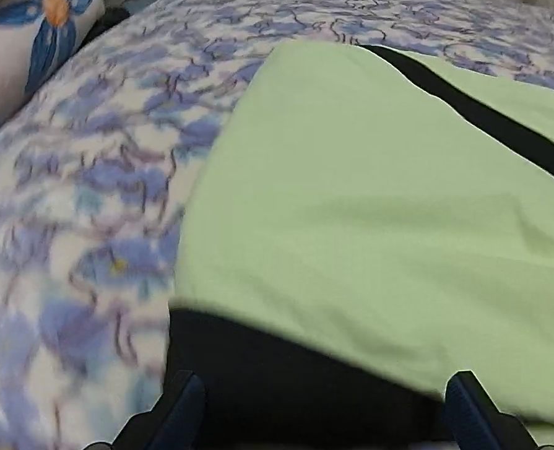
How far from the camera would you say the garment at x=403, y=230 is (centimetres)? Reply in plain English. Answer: The garment at x=403, y=230 appears at a camera distance of 18.3 cm.
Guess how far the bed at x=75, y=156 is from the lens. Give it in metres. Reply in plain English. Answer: From where the picture was taken, the bed at x=75, y=156 is about 0.309 m away.
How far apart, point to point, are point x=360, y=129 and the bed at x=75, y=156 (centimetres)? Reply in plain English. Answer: The distance of point x=360, y=129 from the bed at x=75, y=156 is about 24.6 cm.
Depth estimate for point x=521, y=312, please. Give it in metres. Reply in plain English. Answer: The distance from the camera to point x=521, y=312 is 0.150 m.
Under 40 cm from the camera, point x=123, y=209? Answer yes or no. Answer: yes
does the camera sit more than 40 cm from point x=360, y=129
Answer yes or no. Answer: no
